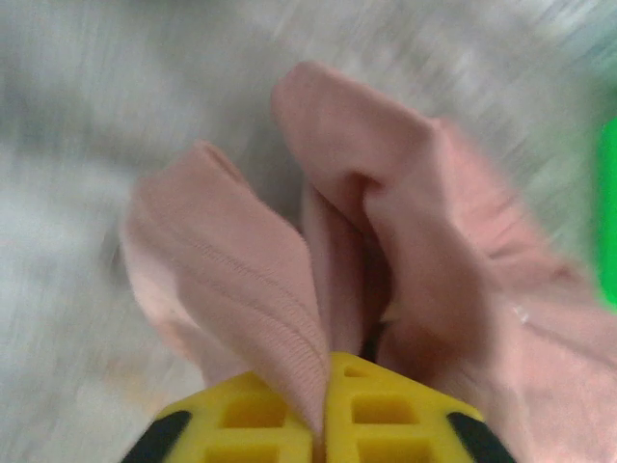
> Let me know the depth of the point at (26, 234). In centimetres, please.
17.8 cm
> How far is it from the point at (576, 92) over to the point at (26, 234)? In centimetres, please.
69.5 cm
> From where the camera stands, is the point at (198, 119) or the point at (95, 203) closer?
The point at (95, 203)
